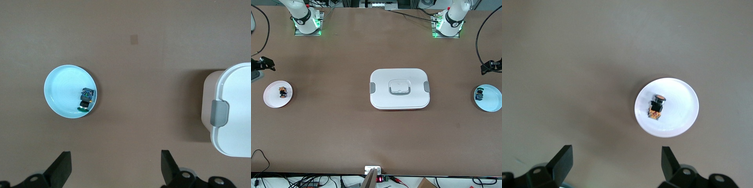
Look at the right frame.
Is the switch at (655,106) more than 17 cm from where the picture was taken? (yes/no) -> Yes.
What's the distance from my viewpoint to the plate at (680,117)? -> About 46.0 cm.
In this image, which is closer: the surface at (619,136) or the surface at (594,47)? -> The surface at (594,47).
